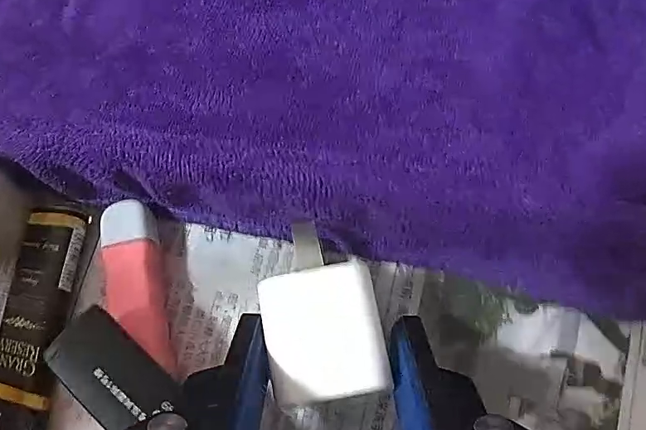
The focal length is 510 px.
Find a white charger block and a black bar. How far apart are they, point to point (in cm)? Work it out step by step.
White charger block: pixel (325, 334), depth ≈ 10.8 cm
Black bar: pixel (122, 384), depth ≈ 10.3 cm
Gap in the image plane ≈ 4.8 cm
Depth gap = 10.8 - 10.3 = 0.5 cm
Distance = sqrt(gap in the image plane^2 + depth gap^2) = sqrt(4.8^2 + 0.5^2) = 4.8 cm
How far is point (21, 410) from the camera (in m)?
0.12
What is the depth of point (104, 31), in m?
0.18
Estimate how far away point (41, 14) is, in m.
0.19
